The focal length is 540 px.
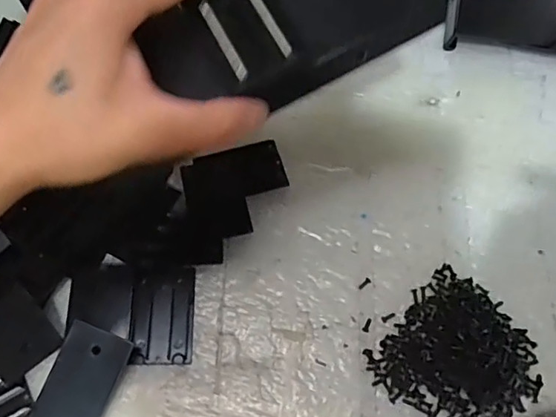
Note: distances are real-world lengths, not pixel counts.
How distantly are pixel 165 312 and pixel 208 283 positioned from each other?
30 millimetres

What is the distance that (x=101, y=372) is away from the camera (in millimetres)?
281

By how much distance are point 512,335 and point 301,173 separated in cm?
15.1

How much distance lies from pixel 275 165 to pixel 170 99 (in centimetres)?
13.8

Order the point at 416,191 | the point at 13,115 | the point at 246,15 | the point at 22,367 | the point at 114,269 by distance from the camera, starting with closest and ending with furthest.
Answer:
the point at 13,115 → the point at 246,15 → the point at 22,367 → the point at 114,269 → the point at 416,191

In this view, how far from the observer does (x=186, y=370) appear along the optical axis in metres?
0.292

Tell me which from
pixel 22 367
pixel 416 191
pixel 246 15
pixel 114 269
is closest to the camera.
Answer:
pixel 246 15

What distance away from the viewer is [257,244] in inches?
12.72

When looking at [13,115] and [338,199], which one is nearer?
[13,115]

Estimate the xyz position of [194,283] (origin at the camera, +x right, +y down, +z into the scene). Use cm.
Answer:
(-4.8, 4.4, 31.3)

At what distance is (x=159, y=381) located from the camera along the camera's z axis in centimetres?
28.9

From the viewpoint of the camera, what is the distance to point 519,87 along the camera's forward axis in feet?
1.241

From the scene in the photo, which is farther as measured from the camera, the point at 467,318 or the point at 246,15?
the point at 467,318

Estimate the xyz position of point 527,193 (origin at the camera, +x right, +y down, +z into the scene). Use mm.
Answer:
(152, -9, 341)

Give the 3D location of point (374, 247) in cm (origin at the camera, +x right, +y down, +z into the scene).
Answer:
(5.7, 2.3, 32.8)

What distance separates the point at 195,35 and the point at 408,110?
0.180 metres

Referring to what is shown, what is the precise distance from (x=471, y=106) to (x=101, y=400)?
29.4 centimetres

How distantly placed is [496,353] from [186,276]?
0.565ft

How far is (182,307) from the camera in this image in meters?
0.306

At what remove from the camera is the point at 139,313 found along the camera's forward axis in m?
0.302

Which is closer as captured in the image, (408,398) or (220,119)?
(220,119)

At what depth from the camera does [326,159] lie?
13.93 inches

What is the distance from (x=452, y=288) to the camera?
0.312 meters
